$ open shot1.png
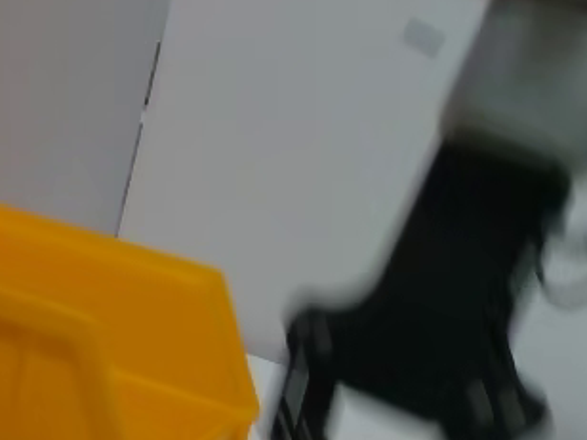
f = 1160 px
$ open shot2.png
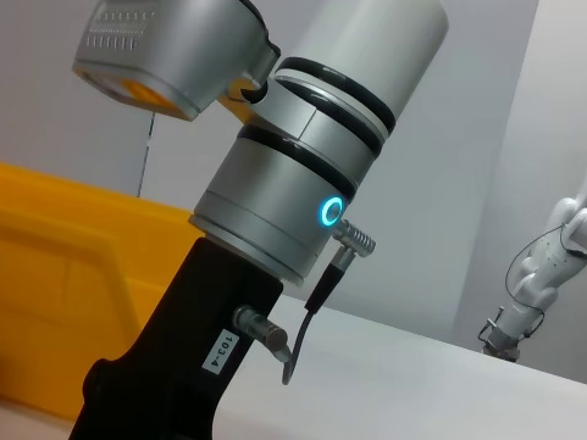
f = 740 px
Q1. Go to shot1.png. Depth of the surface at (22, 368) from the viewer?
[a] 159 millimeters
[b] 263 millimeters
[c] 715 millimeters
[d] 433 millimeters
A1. [d] 433 millimeters

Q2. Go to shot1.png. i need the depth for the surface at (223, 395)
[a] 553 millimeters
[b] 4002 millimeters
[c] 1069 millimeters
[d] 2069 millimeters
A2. [a] 553 millimeters

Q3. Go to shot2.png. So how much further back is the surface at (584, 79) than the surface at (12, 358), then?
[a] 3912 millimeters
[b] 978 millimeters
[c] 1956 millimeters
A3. [c] 1956 millimeters

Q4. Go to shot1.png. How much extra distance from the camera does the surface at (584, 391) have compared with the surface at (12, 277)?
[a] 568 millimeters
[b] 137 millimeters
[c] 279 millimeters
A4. [c] 279 millimeters

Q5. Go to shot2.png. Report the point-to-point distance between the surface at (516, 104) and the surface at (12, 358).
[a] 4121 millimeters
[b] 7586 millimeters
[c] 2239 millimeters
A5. [c] 2239 millimeters

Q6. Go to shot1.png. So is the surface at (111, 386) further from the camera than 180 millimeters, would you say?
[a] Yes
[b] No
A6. [a] Yes

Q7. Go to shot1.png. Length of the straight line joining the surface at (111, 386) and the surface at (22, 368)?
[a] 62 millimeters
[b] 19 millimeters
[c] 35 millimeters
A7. [c] 35 millimeters

